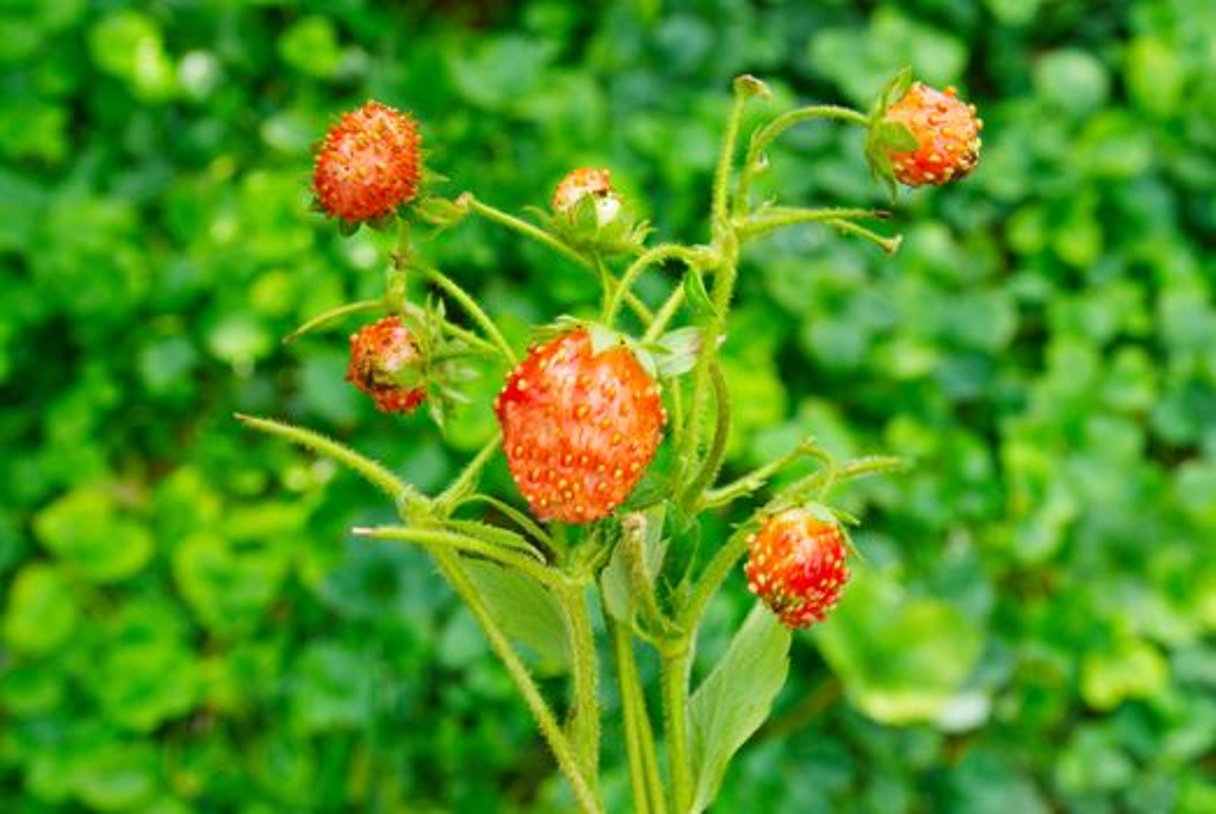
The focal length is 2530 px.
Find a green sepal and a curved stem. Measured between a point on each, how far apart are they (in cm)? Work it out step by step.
Green sepal: pixel (887, 131), depth: about 22.9 cm
Curved stem: pixel (466, 547), depth: about 22.6 cm
Offset across the image: about 5.3 cm
Depth offset = 22.9 - 22.6 = 0.3 cm
Straight-line distance = sqrt(offset across the image^2 + depth offset^2) = sqrt(5.3^2 + 0.3^2) = 5.3 cm
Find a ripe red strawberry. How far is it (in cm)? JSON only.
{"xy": [577, 426], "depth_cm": 21.6}
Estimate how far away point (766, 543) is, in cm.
22.8
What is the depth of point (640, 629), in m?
0.241
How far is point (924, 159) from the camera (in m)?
0.228
